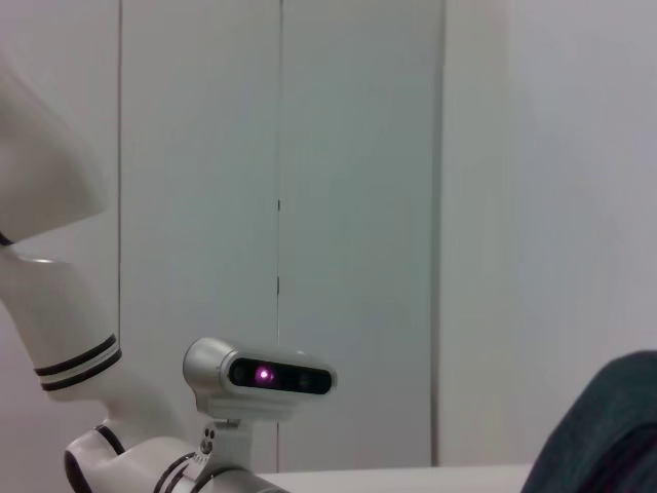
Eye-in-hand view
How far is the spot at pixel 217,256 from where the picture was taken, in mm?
1291 mm
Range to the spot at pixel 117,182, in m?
1.284 m
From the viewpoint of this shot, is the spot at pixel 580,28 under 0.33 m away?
No
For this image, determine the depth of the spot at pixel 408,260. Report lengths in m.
1.302 m
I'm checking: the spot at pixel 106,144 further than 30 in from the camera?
Yes
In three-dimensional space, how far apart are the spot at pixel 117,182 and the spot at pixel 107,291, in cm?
22.4 cm
